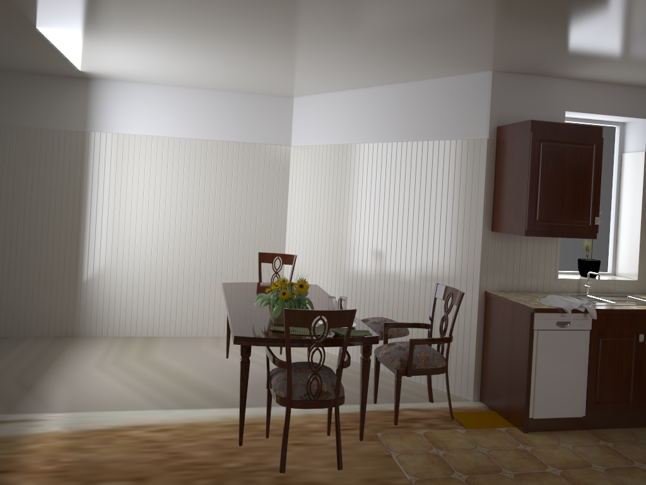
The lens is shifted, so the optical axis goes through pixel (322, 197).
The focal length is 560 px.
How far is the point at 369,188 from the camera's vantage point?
4.92 meters

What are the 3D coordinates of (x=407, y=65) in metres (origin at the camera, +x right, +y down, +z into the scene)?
(0.62, -0.97, 4.10)

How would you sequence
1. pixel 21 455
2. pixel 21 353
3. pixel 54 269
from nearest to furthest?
1. pixel 21 455
2. pixel 21 353
3. pixel 54 269

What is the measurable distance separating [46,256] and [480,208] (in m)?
3.94

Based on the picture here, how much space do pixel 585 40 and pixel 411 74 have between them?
1.42m

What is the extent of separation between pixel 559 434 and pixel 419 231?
1.73 metres

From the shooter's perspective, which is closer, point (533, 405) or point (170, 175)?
point (533, 405)

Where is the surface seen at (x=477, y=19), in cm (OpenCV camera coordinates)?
(83, -96, 300)

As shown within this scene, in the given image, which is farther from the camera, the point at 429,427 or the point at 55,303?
the point at 55,303

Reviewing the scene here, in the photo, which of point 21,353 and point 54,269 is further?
point 54,269

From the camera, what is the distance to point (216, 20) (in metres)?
3.27

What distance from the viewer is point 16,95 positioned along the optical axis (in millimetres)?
5159

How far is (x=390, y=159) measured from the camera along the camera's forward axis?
477cm

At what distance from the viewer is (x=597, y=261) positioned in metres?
4.39

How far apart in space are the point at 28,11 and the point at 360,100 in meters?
2.74

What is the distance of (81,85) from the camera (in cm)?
528

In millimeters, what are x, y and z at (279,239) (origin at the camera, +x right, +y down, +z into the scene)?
(-447, 426, 5690)

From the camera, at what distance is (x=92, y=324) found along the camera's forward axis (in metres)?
5.32

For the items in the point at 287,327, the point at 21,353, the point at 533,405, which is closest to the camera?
the point at 287,327

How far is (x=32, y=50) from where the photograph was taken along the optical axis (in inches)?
169

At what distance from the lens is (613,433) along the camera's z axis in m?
3.65

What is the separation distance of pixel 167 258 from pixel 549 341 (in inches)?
139

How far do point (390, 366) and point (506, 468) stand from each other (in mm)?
841
